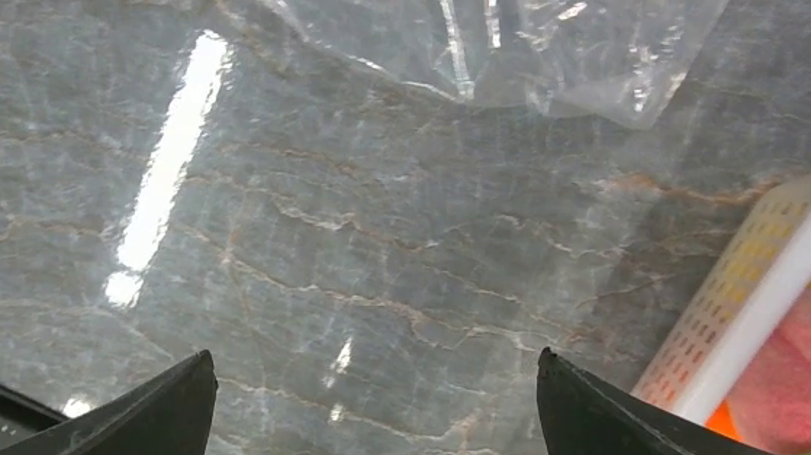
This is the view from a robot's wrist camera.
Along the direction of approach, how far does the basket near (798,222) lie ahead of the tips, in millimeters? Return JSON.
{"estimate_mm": 67}
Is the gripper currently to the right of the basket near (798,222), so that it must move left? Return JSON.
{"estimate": false}
